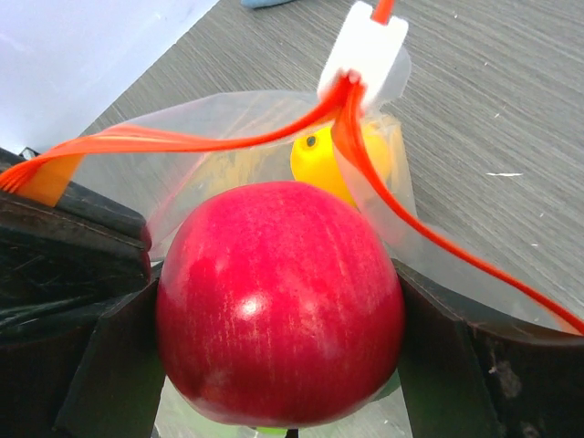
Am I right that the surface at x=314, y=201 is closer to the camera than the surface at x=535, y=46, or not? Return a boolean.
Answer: True
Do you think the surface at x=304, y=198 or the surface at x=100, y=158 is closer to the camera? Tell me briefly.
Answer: The surface at x=304, y=198 is nearer.
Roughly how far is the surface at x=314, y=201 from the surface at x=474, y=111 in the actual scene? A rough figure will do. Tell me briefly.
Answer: 276 mm
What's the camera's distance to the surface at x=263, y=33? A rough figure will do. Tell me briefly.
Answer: The camera is 437 mm from the surface at x=263, y=33.
